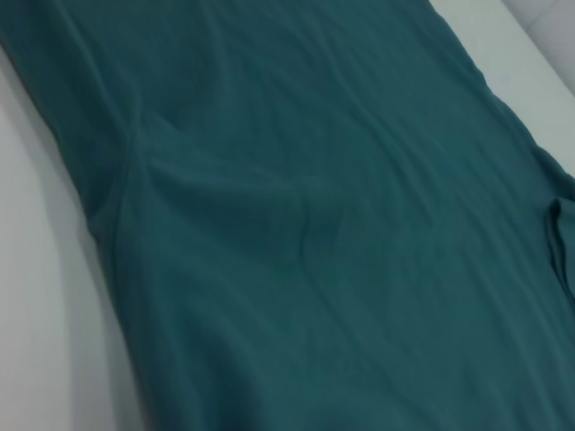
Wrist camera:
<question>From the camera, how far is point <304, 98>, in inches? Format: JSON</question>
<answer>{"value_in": 17.0}</answer>
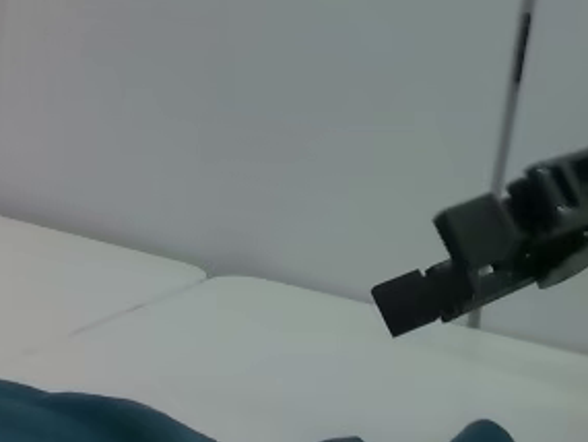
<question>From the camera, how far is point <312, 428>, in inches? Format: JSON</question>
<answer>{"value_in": 24.1}</answer>
